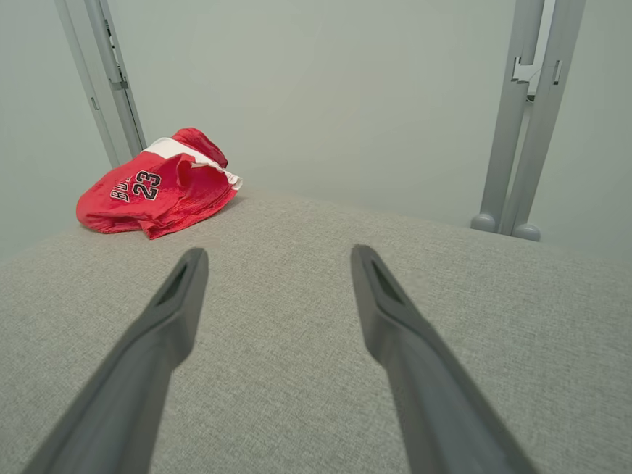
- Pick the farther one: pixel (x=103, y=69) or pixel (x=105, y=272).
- pixel (x=103, y=69)
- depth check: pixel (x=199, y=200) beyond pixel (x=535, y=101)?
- nope
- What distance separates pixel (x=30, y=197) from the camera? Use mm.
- about 849 mm
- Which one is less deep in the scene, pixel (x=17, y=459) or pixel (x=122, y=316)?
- pixel (x=17, y=459)
